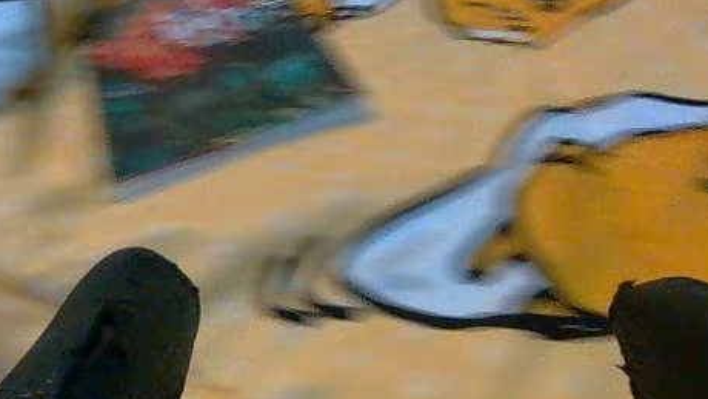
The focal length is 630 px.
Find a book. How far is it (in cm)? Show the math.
Position in the image: (211, 70)
Endpoints: (102, 107), (314, 35)
Size in the image = √((314 − 102)² + (107 − 35)²) = 224 px
Physical size ≈ 13.1 cm
Distance from the camera = focal length × physical size / size in the image = 630 × 13.1 / 224 = 36.8 cm
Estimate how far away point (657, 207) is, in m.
0.260
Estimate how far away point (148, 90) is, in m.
0.366
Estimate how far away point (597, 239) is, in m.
0.252
